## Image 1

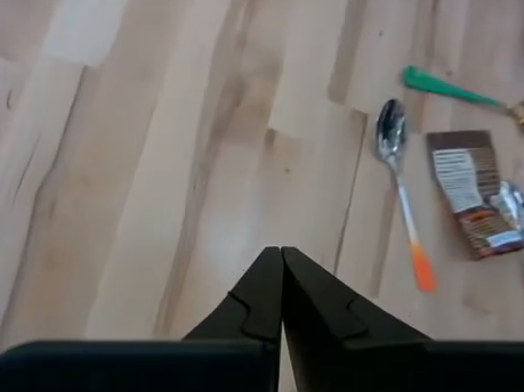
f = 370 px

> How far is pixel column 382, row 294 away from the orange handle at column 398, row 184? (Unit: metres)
~0.098 m
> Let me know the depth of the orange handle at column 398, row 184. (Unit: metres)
~0.335 m
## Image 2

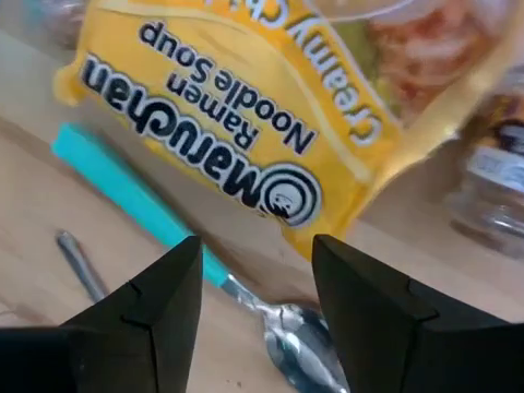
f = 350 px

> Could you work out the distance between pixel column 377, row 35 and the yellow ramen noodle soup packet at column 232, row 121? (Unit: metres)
~0.050 m
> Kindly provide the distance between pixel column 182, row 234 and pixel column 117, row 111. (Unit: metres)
~0.065 m
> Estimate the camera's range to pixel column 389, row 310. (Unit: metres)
~0.073 m
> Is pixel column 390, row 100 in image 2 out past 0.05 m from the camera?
Yes
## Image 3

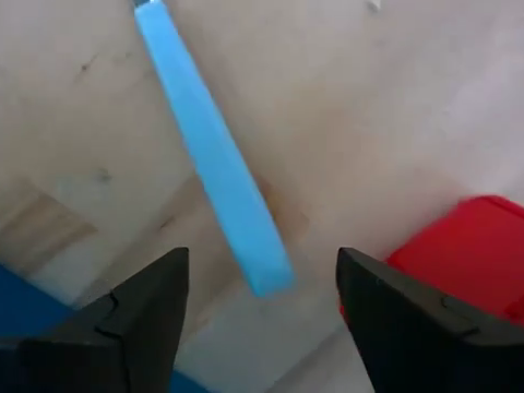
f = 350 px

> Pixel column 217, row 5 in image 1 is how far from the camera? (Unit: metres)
~0.302 m
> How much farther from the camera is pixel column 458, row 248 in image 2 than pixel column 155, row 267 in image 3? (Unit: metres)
0.067 m
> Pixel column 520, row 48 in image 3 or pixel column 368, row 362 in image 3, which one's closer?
Pixel column 368, row 362 in image 3
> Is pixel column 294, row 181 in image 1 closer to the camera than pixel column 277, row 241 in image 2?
No
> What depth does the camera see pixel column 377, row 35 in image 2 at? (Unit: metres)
~0.105 m
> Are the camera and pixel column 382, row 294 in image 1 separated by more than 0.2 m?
Yes
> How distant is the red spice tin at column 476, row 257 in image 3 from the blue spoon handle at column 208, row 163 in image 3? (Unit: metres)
~0.084 m
